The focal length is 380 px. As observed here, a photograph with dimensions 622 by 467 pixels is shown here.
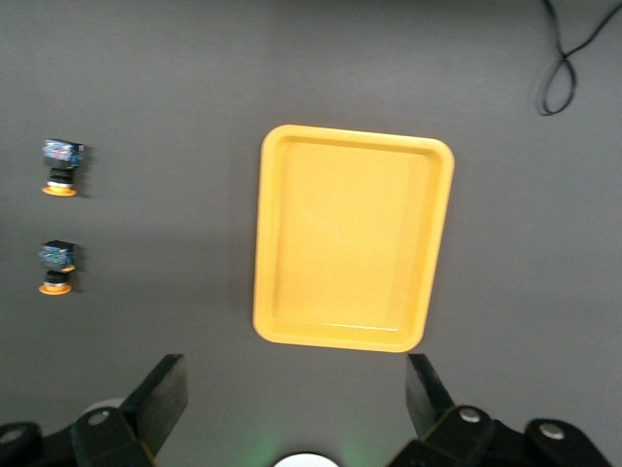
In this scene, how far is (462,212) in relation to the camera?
0.56 meters

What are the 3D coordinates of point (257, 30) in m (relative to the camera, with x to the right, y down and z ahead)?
(-0.076, -0.275, 0.504)

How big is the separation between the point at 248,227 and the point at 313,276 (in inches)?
5.02

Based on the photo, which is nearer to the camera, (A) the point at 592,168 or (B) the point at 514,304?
(A) the point at 592,168

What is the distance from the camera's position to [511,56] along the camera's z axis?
0.51m

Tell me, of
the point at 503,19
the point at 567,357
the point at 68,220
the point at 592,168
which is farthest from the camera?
the point at 567,357

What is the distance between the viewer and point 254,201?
0.57 metres

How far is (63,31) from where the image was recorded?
50.9 cm

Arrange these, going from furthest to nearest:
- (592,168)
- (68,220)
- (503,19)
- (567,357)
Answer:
1. (567,357)
2. (68,220)
3. (592,168)
4. (503,19)

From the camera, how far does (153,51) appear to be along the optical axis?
1.682 ft

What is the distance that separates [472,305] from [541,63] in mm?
366

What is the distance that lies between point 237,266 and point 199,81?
0.28 metres

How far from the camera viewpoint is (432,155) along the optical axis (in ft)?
1.74

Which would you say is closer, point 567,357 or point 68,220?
point 68,220

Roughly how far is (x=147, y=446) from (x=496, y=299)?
0.60 meters

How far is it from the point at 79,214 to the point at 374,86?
484 mm

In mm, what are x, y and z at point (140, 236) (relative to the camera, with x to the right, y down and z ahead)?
(-271, 3, 585)

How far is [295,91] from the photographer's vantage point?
52.3cm

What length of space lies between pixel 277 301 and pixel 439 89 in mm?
396

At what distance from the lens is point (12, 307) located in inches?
24.48

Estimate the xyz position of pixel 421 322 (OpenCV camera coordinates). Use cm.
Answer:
(16.8, 13.7, 58.7)

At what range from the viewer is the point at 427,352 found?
630 millimetres
